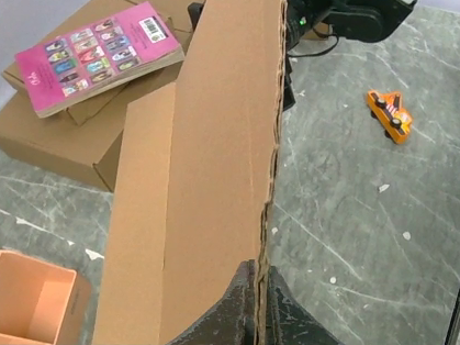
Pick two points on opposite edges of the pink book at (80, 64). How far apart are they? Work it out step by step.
True size ~ 19.6 cm
Edges: (27, 87), (168, 28)
Size in pixels = sqrt((168 - 27)**2 + (87 - 28)**2) = 153 px
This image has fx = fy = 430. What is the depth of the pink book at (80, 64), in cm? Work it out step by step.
Depth = focal length * true size / size in pixels = 430 * 19.6 / 153 = 55.1 cm
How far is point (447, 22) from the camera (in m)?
0.69
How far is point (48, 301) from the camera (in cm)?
50.6
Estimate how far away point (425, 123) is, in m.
0.59
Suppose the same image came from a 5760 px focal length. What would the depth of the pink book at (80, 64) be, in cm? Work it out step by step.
Depth = focal length * true size / size in pixels = 5760 * 19.6 / 153 = 737.9 cm
